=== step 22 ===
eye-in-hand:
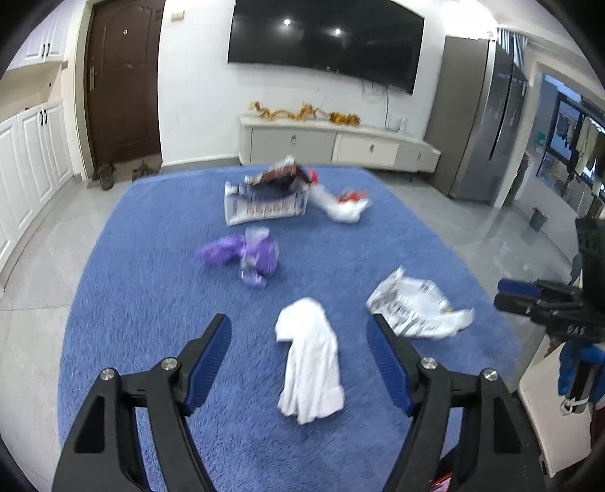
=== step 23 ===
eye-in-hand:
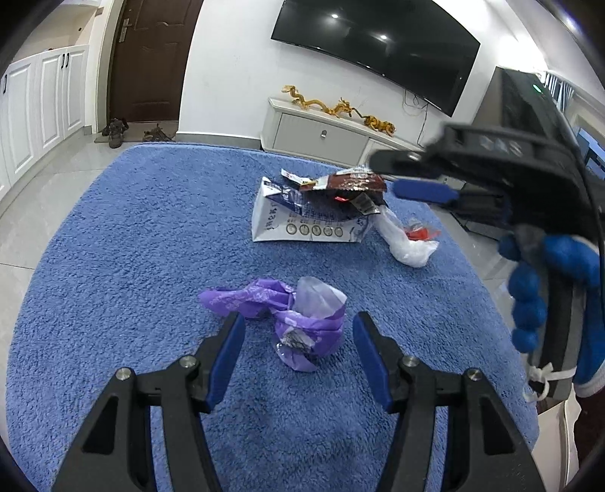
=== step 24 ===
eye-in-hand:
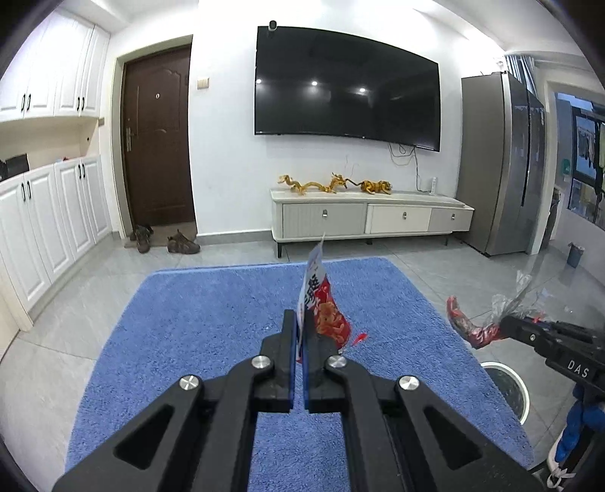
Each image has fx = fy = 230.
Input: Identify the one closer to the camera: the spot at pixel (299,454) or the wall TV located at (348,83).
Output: the spot at pixel (299,454)
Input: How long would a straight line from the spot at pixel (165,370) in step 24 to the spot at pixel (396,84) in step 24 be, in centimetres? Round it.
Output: ~209cm
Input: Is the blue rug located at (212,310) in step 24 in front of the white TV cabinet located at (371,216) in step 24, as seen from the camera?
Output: yes
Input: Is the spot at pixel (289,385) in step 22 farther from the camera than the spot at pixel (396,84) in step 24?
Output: no
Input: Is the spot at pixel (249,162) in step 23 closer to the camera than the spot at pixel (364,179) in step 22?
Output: yes
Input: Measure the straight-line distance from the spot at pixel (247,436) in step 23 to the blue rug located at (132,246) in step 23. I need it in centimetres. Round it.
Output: ~18cm
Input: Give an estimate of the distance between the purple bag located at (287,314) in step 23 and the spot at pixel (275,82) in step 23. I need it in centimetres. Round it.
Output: ~157cm
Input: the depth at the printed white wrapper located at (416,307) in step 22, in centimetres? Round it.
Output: ~24cm
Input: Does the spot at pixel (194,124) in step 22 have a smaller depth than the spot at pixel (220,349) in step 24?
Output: no
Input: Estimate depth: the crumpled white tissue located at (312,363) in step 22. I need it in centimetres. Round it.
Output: ~18cm
